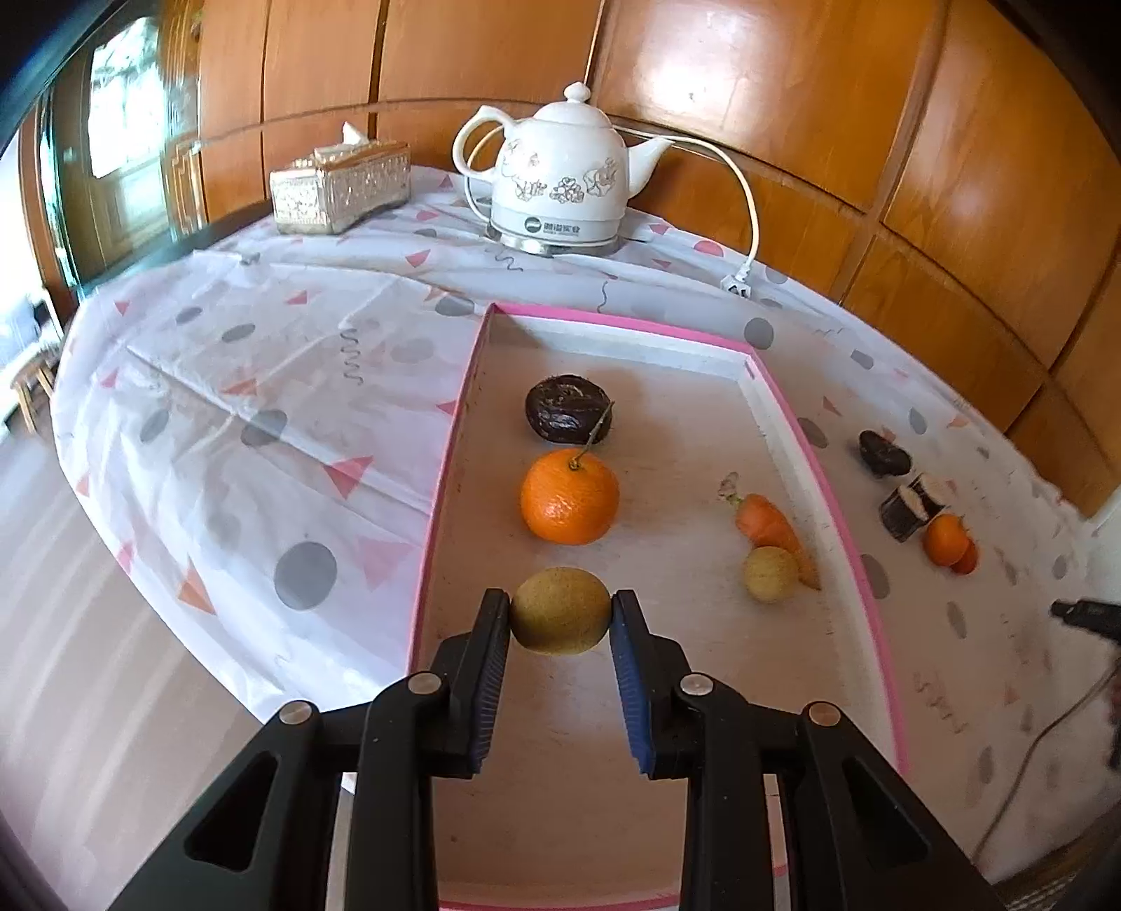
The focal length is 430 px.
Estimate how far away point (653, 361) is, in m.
0.284
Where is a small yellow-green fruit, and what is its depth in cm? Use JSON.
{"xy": [769, 575], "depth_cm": 16.8}
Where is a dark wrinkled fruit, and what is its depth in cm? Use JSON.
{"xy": [569, 408], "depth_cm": 20.8}
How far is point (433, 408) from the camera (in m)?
0.231
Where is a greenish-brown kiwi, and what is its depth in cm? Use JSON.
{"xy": [559, 612], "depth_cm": 10.9}
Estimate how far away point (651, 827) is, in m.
0.115
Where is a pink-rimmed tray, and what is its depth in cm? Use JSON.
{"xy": [455, 452], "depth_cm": 18.4}
